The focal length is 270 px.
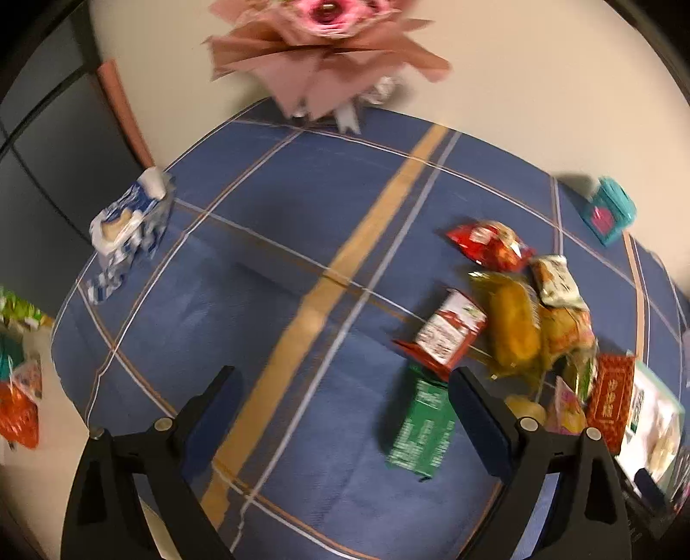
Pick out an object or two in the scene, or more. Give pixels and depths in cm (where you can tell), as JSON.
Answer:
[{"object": "pink bouquet", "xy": [328, 51]}, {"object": "green packet", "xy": [425, 424], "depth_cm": 17.1}, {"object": "blue-white tissue pack", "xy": [130, 228], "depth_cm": 25.4}]

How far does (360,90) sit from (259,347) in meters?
0.30

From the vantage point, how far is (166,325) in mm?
238

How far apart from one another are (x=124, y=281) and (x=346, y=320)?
0.989 feet

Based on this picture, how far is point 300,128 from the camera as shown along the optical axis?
0.39 meters

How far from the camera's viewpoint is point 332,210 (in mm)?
295

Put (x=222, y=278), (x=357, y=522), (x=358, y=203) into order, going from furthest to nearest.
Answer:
(x=358, y=203) → (x=222, y=278) → (x=357, y=522)

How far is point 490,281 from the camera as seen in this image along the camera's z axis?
0.22 metres

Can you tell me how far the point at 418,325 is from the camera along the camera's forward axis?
230 millimetres

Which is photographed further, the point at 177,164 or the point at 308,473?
the point at 177,164

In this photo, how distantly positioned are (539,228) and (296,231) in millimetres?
315

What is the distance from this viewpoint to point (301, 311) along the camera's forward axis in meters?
0.24

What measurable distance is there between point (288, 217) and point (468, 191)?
0.23m

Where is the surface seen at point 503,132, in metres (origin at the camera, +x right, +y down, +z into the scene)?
(0.281, -0.287, 0.337)

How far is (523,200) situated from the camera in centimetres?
29.9

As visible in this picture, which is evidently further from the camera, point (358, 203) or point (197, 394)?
point (358, 203)

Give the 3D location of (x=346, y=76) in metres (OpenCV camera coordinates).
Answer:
(0.003, -0.272, 0.244)

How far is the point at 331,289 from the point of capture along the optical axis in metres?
0.25
